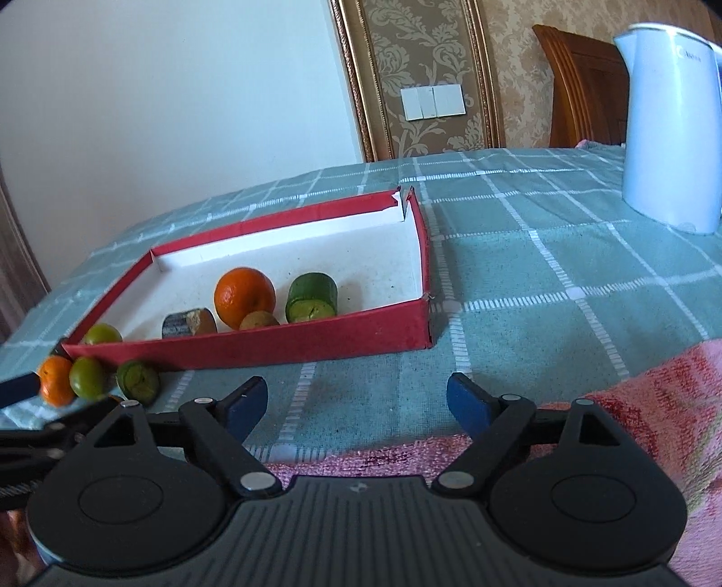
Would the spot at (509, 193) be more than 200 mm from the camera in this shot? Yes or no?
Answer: Yes
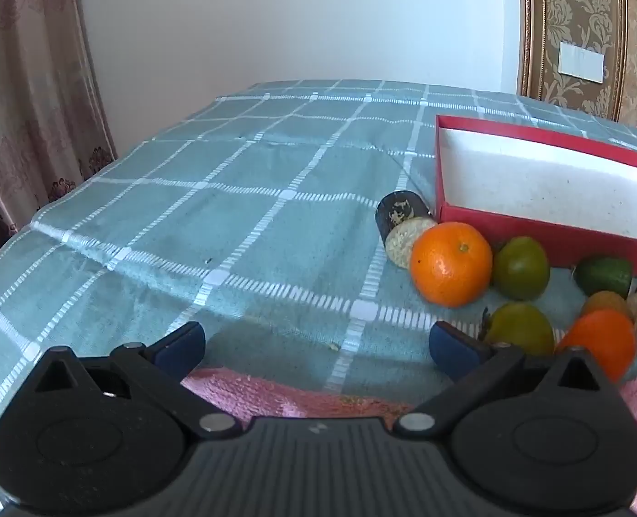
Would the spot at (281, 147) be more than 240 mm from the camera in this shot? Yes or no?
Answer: Yes
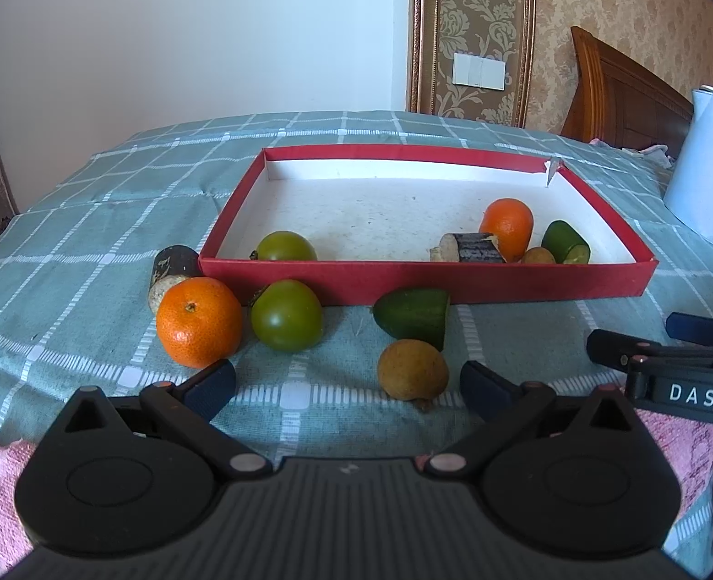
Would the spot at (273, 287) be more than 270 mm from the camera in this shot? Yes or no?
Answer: No
